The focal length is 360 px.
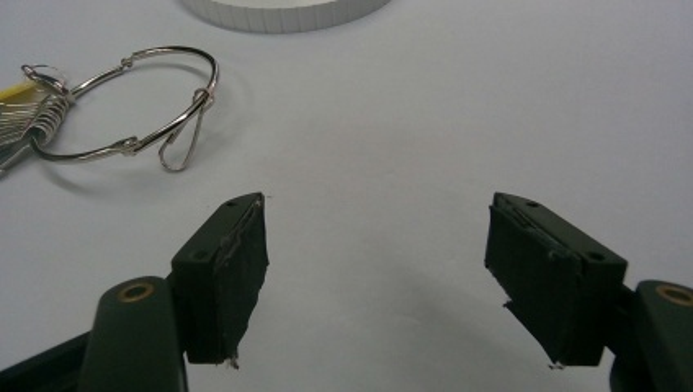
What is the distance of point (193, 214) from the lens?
0.148 meters

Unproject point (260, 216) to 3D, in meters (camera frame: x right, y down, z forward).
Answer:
(-0.022, 0.005, 0.091)

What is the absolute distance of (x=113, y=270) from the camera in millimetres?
136

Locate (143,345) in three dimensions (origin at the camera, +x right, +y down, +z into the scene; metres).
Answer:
(-0.030, 0.022, 0.052)

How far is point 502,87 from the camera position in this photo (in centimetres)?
18.7

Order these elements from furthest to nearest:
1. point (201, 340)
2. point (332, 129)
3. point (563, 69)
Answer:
point (563, 69) > point (332, 129) > point (201, 340)

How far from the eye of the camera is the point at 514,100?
0.595ft

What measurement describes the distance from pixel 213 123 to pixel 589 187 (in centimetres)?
17.6

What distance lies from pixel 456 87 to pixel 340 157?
0.076 m

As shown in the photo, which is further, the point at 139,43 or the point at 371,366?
the point at 139,43

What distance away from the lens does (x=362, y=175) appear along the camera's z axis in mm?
158

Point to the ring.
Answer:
(131, 102)

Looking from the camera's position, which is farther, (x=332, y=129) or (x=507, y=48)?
(x=507, y=48)

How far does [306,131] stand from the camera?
17.2cm

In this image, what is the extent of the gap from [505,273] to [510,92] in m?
0.130

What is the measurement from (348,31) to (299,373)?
7.31 inches

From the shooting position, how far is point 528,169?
159mm

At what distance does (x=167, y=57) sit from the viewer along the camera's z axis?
0.666 ft
